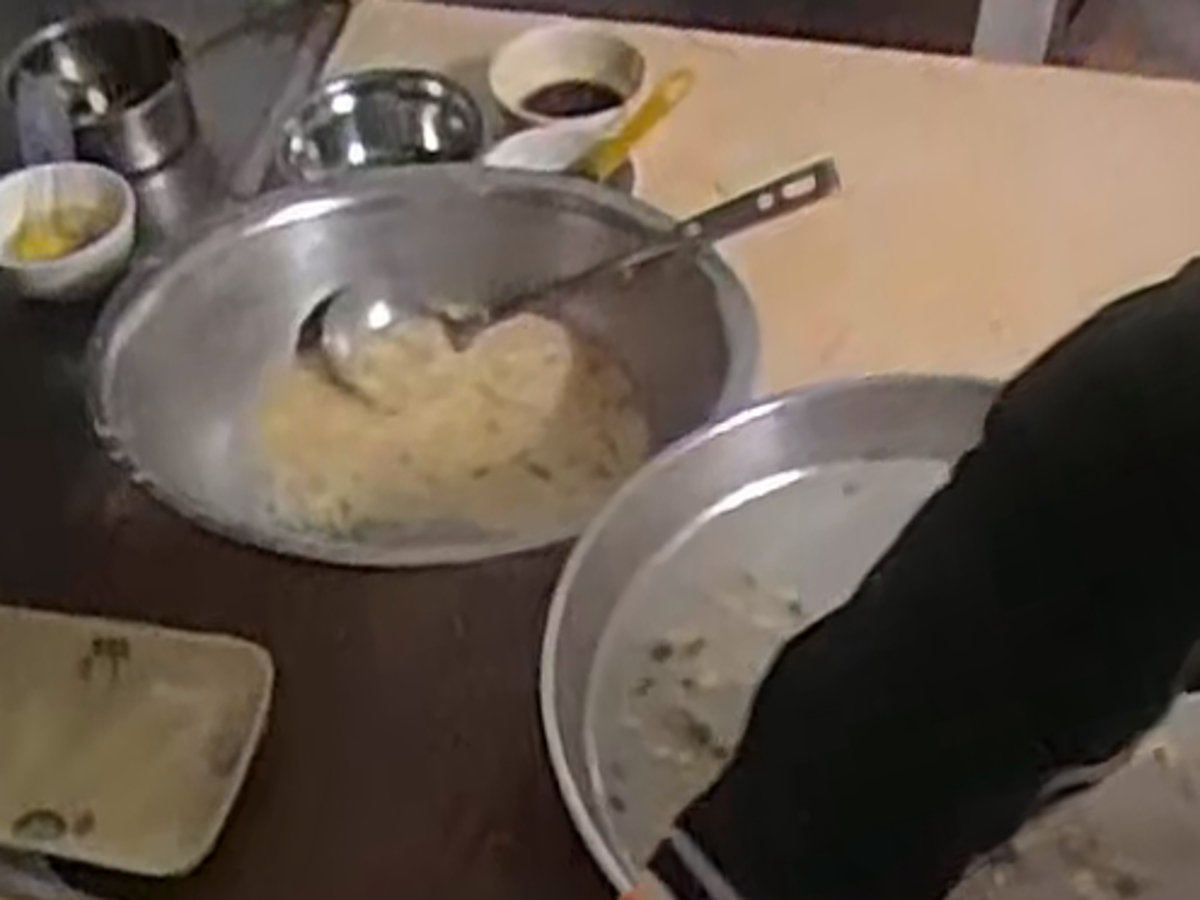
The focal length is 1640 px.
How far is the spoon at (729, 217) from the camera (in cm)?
98.6
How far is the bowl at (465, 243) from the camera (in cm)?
95.3
